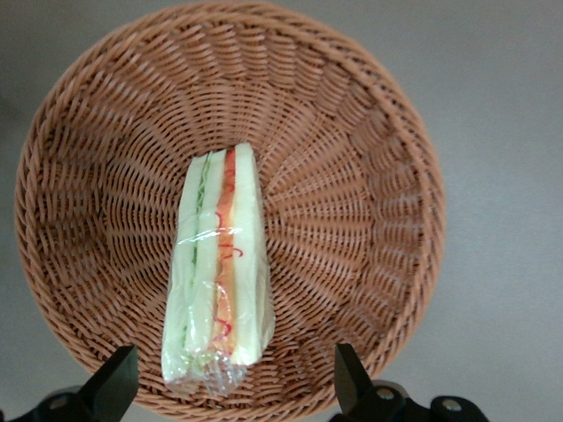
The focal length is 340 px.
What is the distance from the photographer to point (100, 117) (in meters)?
0.24

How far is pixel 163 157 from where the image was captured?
264mm

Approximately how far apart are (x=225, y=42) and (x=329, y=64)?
7.0 cm

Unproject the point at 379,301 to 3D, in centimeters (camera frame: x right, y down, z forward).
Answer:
(7.1, 6.6, 24.9)

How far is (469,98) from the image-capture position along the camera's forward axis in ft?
0.87

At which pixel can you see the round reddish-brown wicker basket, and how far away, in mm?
(371, 175), 257 mm

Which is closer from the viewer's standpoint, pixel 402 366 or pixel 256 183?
pixel 256 183

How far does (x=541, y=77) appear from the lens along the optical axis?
261 millimetres

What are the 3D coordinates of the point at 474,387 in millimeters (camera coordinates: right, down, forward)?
(168, 153, 293)

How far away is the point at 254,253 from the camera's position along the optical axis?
197 mm

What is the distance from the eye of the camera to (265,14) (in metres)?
0.21

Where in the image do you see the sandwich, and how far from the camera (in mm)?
(220, 272), 186 mm

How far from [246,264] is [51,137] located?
0.533ft

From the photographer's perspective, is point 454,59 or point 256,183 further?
point 454,59

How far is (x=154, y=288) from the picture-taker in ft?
0.92

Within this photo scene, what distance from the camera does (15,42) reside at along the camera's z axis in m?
0.28

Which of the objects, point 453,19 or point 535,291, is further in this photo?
point 535,291

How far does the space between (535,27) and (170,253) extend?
329 mm

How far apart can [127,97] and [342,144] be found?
16.0 centimetres
